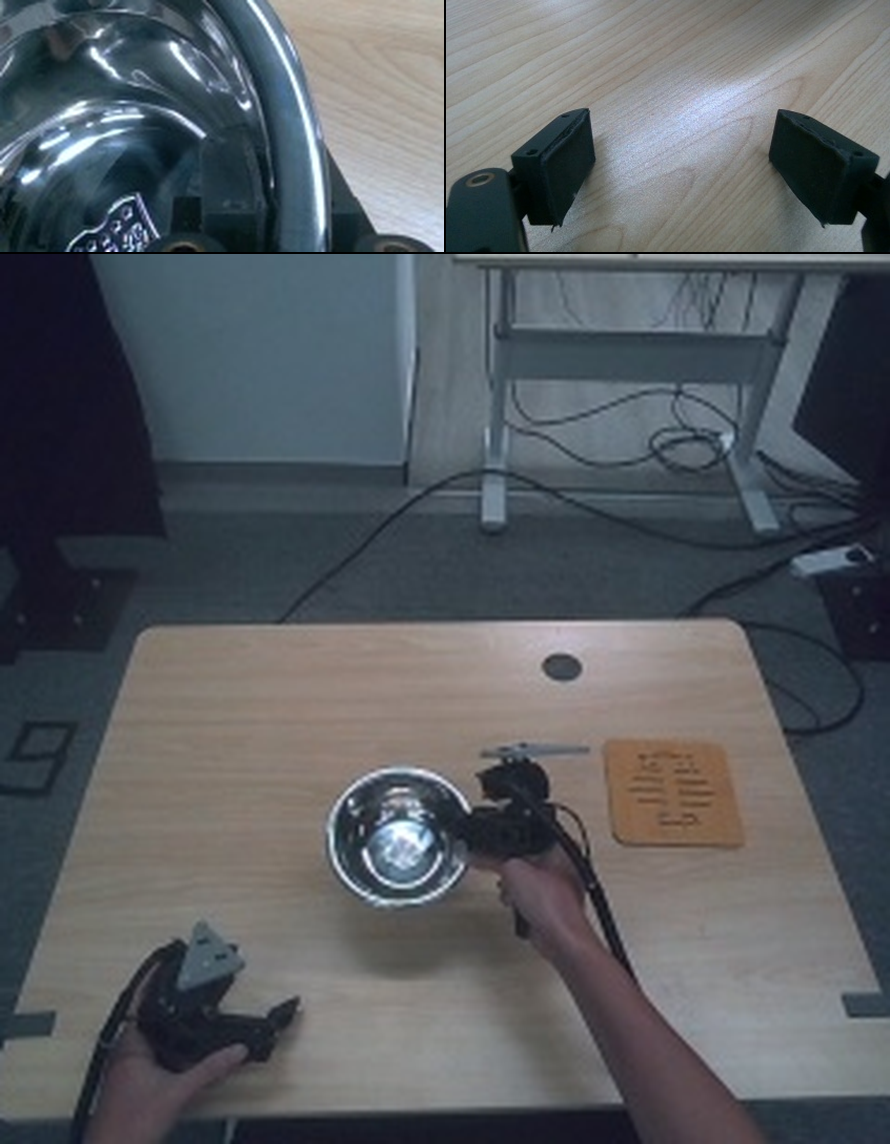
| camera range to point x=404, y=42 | 202 millimeters |
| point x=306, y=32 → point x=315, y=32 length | 4 millimeters |
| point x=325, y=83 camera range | 207 millimeters |
